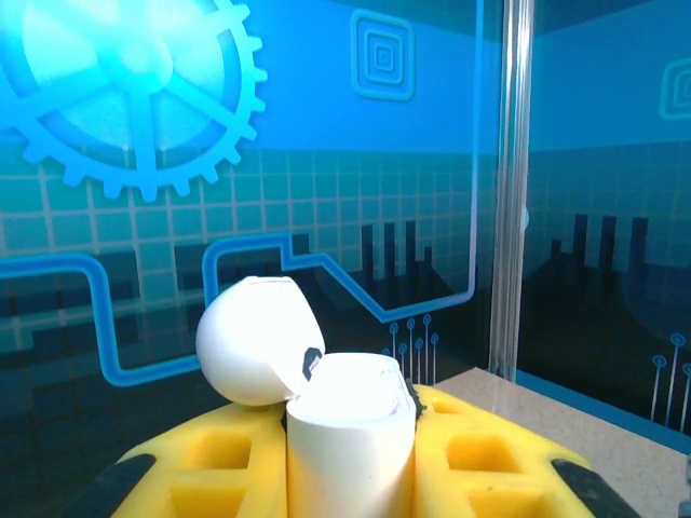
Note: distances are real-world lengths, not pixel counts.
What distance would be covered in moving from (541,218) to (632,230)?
0.477 ft

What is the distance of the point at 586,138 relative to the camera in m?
0.661

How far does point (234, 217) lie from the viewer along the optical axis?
51.2cm

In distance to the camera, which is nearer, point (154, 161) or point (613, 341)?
point (154, 161)

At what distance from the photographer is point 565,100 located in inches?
26.78

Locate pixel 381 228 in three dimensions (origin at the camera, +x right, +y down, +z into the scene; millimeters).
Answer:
(55, -46, 639)

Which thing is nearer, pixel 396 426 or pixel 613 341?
pixel 396 426

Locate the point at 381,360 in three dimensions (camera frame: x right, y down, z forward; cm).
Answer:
(0.8, 2.4, 9.7)

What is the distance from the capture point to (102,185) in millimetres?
429

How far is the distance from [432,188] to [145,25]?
0.451 metres

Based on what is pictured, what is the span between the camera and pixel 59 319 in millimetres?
421

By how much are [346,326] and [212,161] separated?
0.977 ft

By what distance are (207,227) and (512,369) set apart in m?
0.630

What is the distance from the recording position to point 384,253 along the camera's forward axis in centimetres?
64.8

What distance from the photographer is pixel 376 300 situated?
0.650 meters

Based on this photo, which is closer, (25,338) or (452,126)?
(25,338)

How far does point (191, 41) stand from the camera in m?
0.459
